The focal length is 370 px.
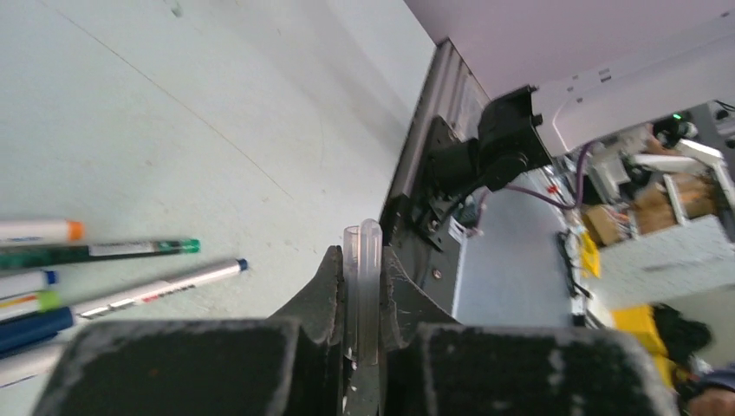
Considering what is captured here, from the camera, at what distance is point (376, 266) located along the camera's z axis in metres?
0.11

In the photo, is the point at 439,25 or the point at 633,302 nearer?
the point at 439,25

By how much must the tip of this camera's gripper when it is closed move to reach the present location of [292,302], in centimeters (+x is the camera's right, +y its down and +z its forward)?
(-1.6, 0.5, -6.0)

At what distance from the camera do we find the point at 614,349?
0.109 feet

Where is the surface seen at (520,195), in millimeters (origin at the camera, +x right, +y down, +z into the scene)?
(285, -26, 706)

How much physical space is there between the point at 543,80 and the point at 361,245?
2.265 feet

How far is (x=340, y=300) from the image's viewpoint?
94 mm

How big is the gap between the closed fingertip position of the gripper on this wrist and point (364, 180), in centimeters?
24.7

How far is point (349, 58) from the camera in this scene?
434mm

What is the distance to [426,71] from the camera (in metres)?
0.57

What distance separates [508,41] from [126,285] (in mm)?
663

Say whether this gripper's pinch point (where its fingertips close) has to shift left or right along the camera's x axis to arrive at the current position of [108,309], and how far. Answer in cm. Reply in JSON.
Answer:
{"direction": "left", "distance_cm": 13.6}

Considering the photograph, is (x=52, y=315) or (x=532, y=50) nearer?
(x=52, y=315)

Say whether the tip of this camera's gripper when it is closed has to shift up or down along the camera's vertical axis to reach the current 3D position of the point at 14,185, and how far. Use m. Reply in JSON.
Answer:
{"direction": "up", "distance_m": 0.030}

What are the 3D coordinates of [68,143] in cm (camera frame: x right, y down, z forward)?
(-17.2, -3.7, 21.1)

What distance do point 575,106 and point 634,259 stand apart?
12.153 feet

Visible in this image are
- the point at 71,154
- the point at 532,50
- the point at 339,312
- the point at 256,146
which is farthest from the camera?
the point at 532,50

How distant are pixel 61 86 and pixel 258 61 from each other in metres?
0.15

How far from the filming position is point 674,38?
12.18 inches

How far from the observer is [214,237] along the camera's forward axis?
25.8 centimetres

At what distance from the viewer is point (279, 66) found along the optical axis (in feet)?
1.14

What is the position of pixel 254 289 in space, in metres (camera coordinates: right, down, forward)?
(-0.084, 0.058, 0.268)

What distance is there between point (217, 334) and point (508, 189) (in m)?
0.69

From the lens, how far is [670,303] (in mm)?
3424

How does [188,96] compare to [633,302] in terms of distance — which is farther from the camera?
[633,302]

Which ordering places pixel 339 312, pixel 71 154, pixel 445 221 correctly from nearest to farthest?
pixel 339 312 < pixel 71 154 < pixel 445 221

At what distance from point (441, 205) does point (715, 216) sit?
12.426 feet
